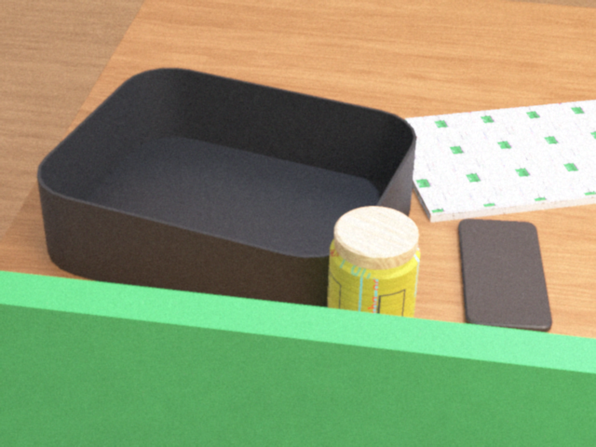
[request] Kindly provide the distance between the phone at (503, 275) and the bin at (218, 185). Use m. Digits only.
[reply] 0.294
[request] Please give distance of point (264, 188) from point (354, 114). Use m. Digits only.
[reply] 0.113
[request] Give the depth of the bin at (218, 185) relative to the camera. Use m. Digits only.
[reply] 1.128
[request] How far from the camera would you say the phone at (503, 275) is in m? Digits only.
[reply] 1.015
